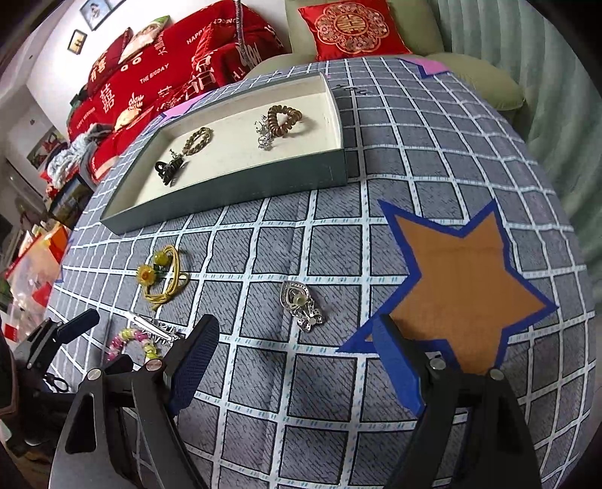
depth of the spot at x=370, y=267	137 millimeters
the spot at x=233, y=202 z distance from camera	192 millimeters
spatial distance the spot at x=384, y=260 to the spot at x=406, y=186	67 millimeters
